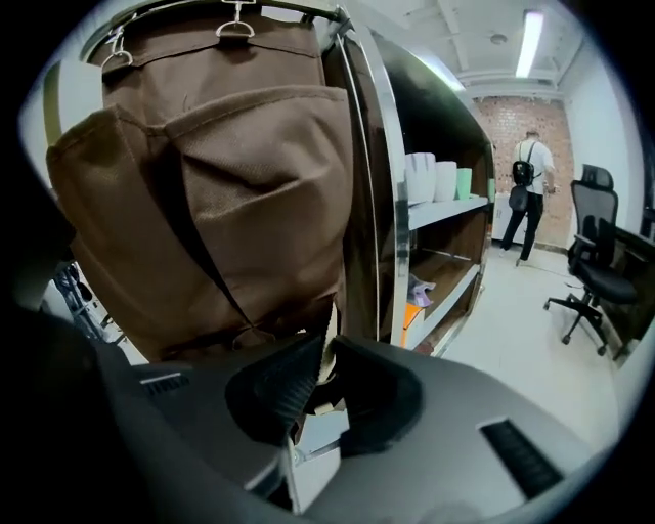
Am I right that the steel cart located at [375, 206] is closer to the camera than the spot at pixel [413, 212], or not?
Yes.
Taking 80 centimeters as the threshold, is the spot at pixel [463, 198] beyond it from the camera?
No.
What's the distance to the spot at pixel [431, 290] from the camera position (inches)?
18.1 inches.
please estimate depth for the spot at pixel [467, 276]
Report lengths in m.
0.487 meters.
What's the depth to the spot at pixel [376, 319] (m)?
0.172 meters.
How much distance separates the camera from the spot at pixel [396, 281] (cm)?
15.0 centimeters.
